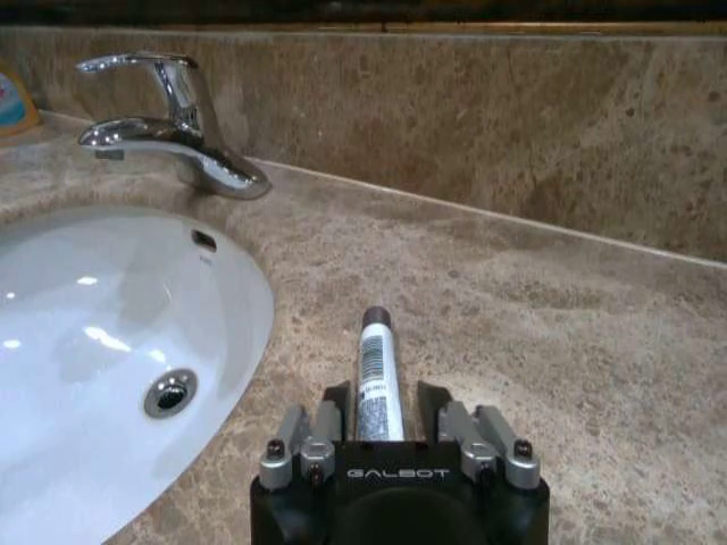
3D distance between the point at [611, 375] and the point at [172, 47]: 56.3 cm
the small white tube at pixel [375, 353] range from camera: 22.9 cm
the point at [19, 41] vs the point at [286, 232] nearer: the point at [286, 232]
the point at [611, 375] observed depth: 23.0 cm
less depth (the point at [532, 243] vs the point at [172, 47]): the point at [532, 243]
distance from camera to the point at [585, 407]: 21.6 cm
